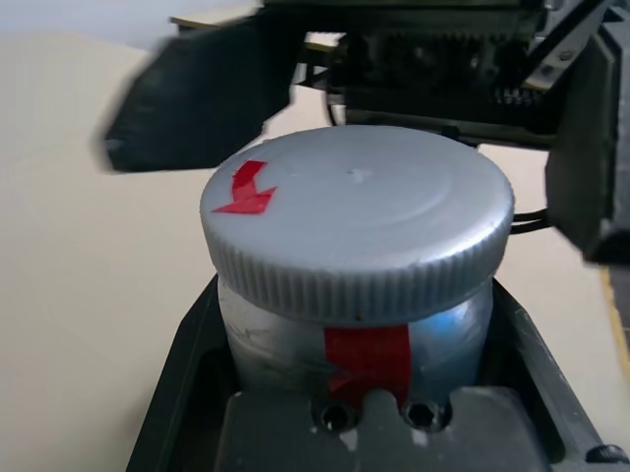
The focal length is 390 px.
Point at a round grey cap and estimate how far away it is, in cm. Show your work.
Pixel: (340, 225)
Opposite edges: (203, 226), (509, 226)
Span in pixels = 509 − 203 = 306 px
Actual span ≈ 5.4 cm
Distance = focal length × actual span / span in pixels = 390 × 5.4 / 306 = 6.9 cm
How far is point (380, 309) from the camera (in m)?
0.061
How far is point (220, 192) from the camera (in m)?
0.075
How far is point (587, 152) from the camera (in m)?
0.083
